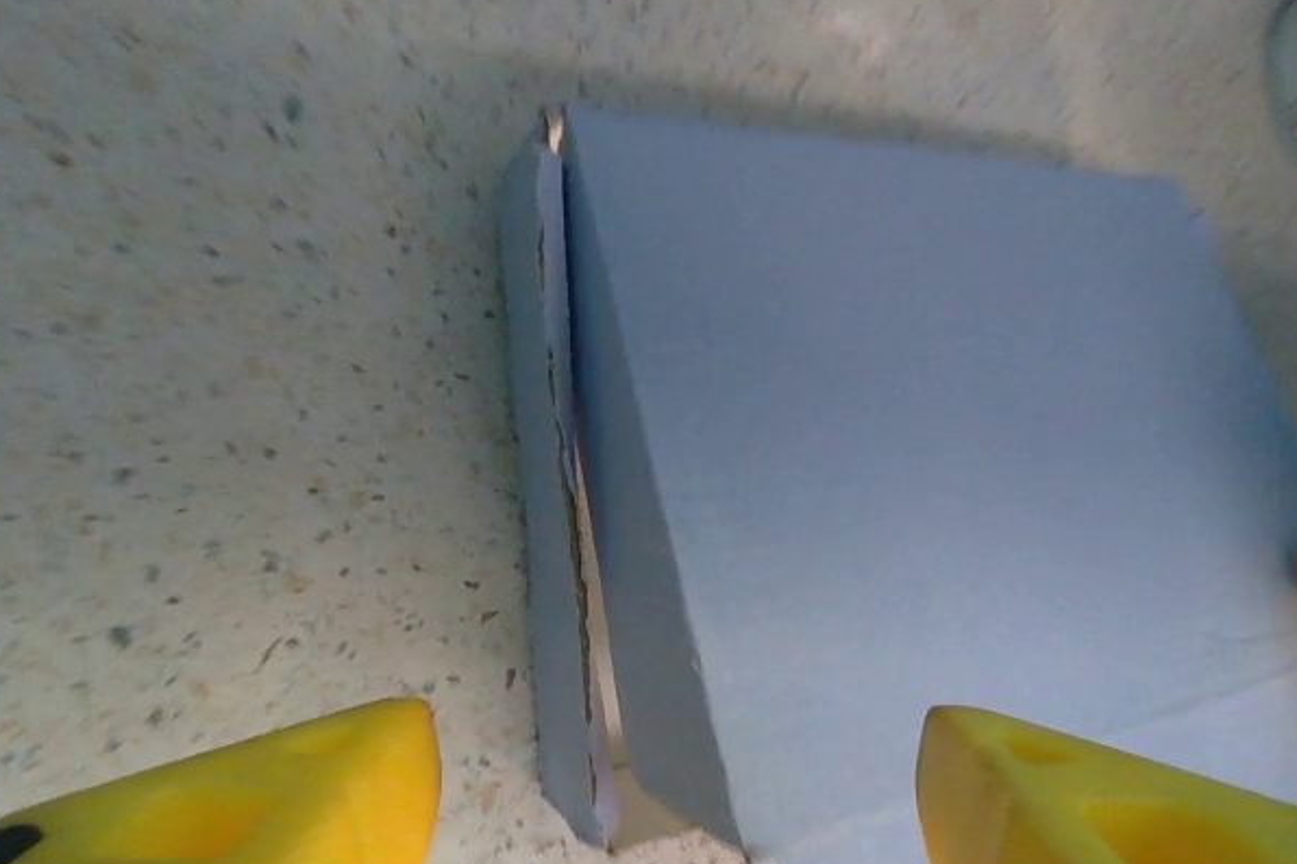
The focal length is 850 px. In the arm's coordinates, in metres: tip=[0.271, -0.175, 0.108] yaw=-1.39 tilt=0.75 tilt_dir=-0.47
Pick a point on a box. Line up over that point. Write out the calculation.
Box: at (923, 429)
Spot straight below the gripper: (456, 640)
Gap right in the image ≈ 0.075 m
Gap up in the image ≈ 0.043 m
Image right, in the arm's axes = (cos(yaw), sin(yaw)) = (cos(-1.39), sin(-1.39)) = (0.180, -0.984)
Image up, in the arm's axes = (-sin(yaw), cos(yaw)) = (0.984, 0.180)
Move = gap right × image right + gap up × image up = 0.075 × (0.180, -0.984) + 0.043 × (0.984, 0.180) = (0.056, -0.066) m
Goal = tip + move = (0.271, -0.175) + (0.056, -0.066) = (0.327, -0.241) m
Distance to move = √(0.056² + (-0.066)²) = 0.087 m
Already lined up (within 0.02 m)? 0.087 ≥ 0.02, so no
